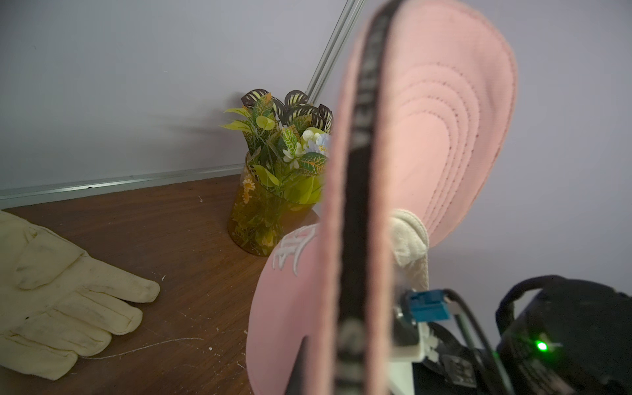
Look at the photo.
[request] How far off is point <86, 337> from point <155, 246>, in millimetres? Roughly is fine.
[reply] 149
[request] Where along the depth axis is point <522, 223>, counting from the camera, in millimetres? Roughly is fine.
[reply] 460
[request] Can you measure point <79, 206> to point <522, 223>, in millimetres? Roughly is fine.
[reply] 828
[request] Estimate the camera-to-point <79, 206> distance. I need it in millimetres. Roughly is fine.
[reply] 369
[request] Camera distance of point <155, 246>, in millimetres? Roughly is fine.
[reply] 388
